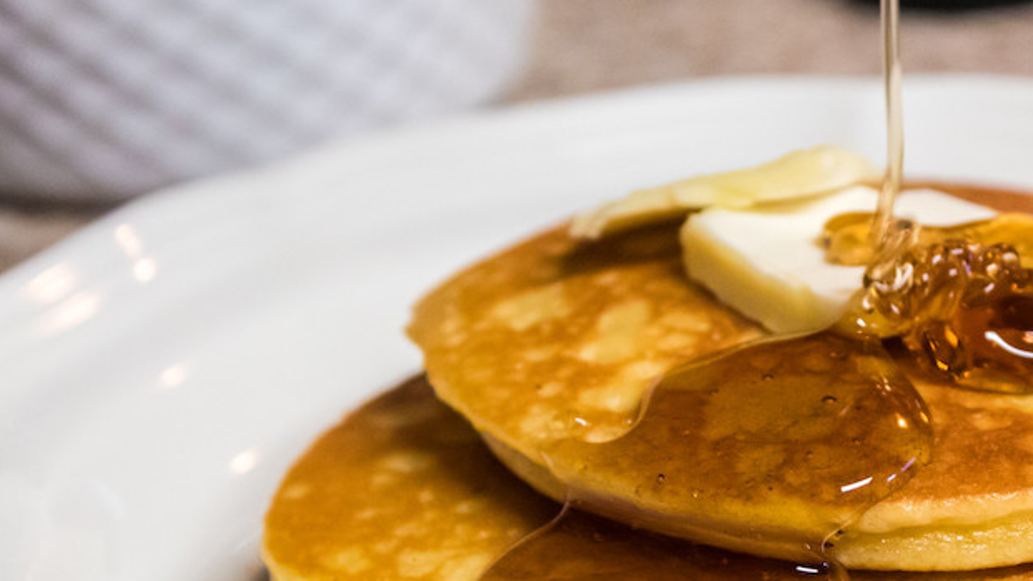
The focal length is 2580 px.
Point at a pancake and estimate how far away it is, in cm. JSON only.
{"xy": [990, 453], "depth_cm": 27.3}
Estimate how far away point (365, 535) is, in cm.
28.9
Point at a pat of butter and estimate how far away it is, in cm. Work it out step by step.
Location: (795, 255)
Edge pixels: (694, 278), (990, 210)
Apparent size = sqrt((990 - 694)^2 + (278 - 210)^2) = 304 px
Physical size ≈ 3.5 cm
Distance from the camera = focal length * physical size / apparent size = 2580 * 3.5 / 304 = 29.7 cm
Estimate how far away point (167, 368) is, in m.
0.348
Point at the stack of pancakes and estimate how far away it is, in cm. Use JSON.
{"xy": [947, 563], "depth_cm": 27.1}
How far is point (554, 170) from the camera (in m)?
0.389
